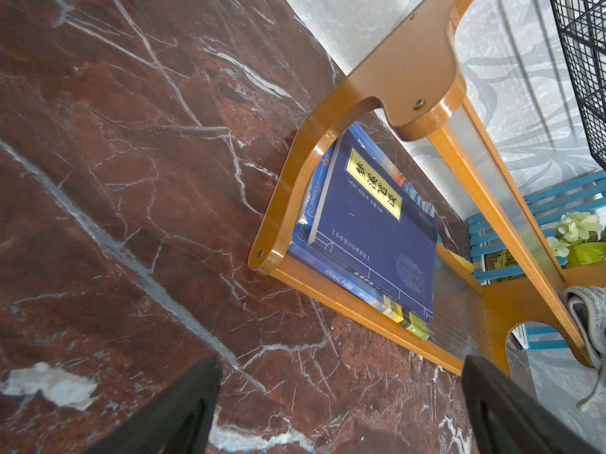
After a 40cm push forward along its pointing axis, is the end effector still shy of the fluffy grey cloth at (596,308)? Answer: no
Gripper needs to go left or right to reach the fluffy grey cloth? Answer: Confirmed: right.
